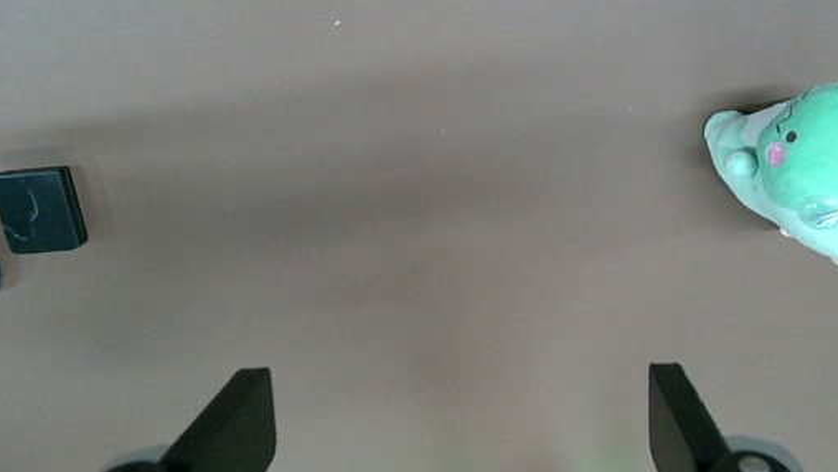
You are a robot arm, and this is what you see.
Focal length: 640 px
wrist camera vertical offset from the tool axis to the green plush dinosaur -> Up 1.5 centimetres.
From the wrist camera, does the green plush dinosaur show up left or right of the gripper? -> Right.
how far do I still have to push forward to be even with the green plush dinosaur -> 25.5 centimetres.
